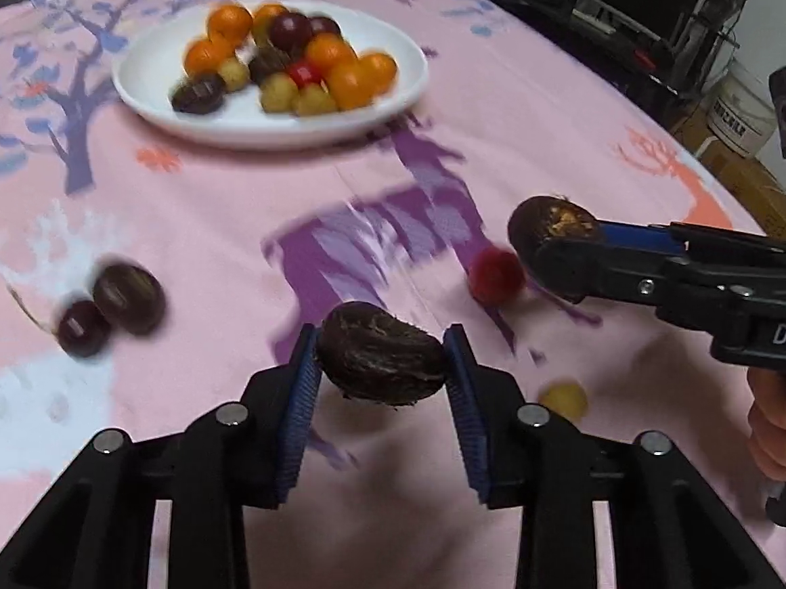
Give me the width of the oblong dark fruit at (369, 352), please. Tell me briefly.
Best guess: 0.024 meters.
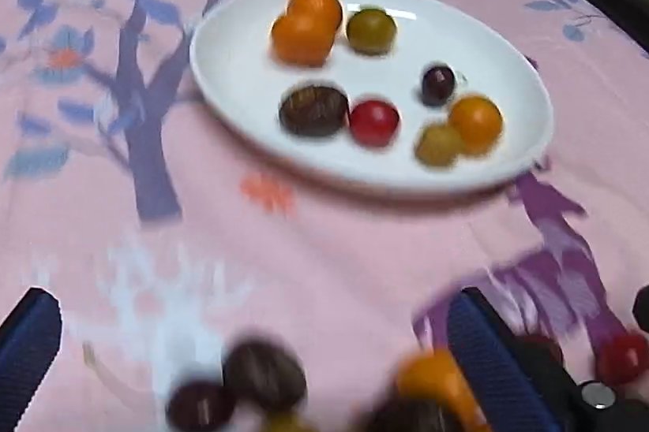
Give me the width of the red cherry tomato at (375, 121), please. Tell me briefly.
Best guess: 0.030 meters.
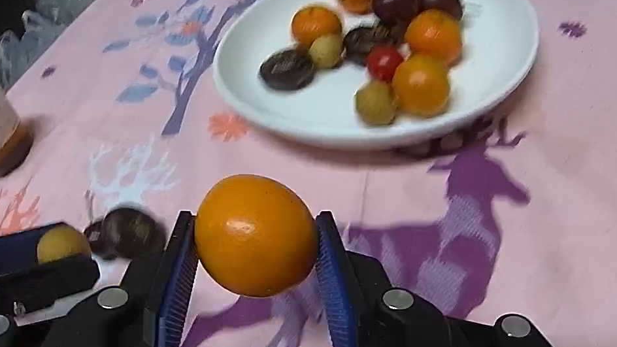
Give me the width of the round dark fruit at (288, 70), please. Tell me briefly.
Best guess: 0.041 meters.
